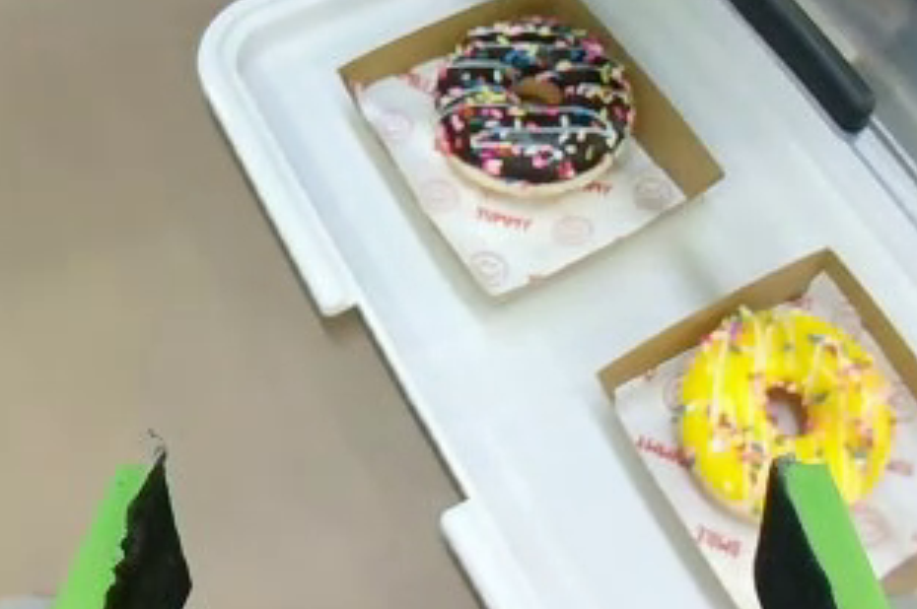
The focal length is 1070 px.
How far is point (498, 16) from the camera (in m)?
0.533
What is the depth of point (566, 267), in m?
0.477
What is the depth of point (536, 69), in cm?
50.0
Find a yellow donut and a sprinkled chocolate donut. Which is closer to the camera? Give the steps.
Yellow donut: at (779, 359), depth ≈ 42.7 cm
Sprinkled chocolate donut: at (536, 110), depth ≈ 48.7 cm
Depths: 42.7 < 48.7
Closer to the camera: yellow donut
